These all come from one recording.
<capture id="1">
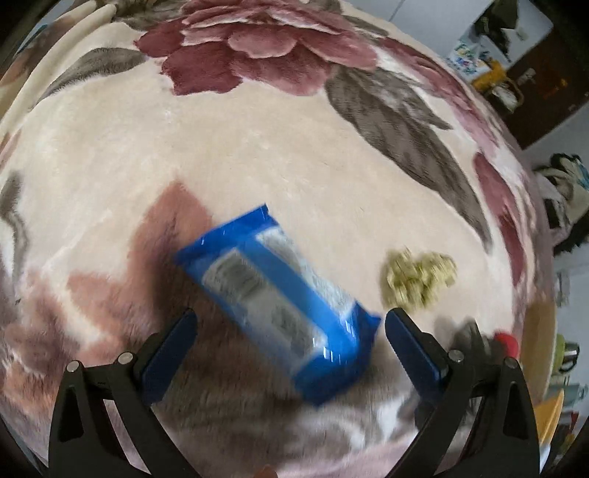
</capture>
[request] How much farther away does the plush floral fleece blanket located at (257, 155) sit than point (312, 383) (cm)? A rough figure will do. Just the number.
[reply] 8
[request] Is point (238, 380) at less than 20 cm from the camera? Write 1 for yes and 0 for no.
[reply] 1
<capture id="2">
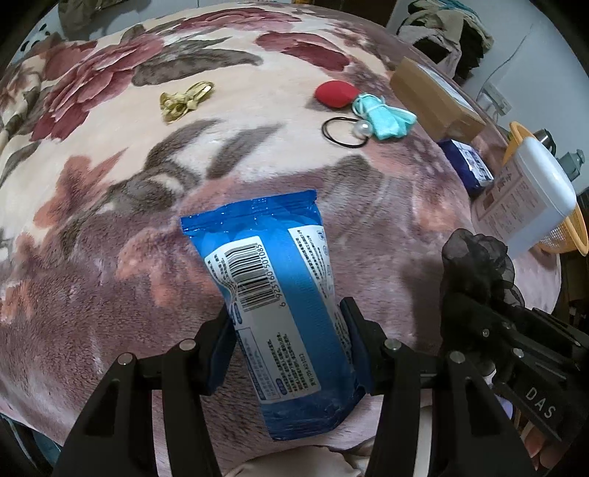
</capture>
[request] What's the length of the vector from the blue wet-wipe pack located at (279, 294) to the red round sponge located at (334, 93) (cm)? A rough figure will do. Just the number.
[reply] 26
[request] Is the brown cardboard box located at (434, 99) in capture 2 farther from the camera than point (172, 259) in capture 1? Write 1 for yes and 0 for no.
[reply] 1
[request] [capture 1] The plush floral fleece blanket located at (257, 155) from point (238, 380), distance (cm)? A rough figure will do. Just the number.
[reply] 17
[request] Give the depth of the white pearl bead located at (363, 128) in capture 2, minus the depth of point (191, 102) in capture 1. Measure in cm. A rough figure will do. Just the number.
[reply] 4
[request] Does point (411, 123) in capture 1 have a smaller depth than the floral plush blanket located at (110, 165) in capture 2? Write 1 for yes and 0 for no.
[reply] 0
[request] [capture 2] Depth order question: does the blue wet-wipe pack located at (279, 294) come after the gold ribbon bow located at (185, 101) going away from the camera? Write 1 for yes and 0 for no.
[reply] 0
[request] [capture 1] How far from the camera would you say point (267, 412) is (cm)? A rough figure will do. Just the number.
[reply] 11
